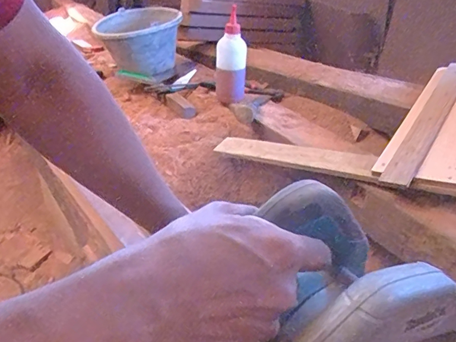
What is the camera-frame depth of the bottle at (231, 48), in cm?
105.3
